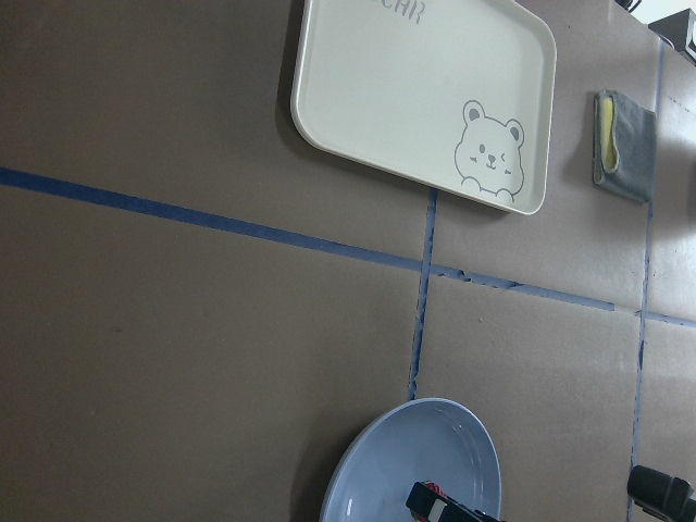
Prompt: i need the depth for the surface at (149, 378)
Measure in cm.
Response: about 33.9 centimeters

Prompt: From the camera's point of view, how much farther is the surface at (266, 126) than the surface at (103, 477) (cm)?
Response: about 6.8 centimeters

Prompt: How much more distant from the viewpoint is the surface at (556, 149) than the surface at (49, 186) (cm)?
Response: about 28.3 centimeters

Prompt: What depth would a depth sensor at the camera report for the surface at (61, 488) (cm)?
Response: about 30.8 centimeters

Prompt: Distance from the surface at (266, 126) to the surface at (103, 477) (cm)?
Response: about 26.9 centimeters

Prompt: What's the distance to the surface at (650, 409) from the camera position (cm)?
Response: about 69.4 centimeters

